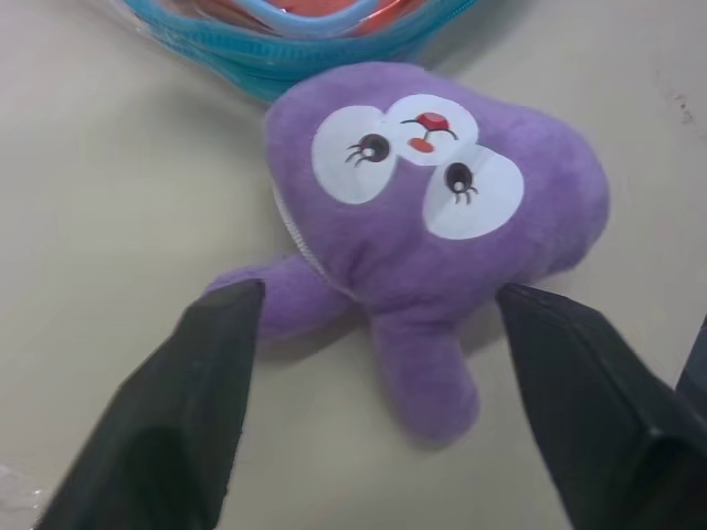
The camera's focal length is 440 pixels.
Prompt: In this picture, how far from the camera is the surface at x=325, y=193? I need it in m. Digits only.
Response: 0.110

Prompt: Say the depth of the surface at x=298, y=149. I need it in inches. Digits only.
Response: 4.5

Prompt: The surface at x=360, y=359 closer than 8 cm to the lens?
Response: no

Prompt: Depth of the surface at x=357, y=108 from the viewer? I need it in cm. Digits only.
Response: 11.6

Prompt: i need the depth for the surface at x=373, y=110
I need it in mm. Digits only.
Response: 115

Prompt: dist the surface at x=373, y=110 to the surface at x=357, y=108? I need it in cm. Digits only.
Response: 0.4

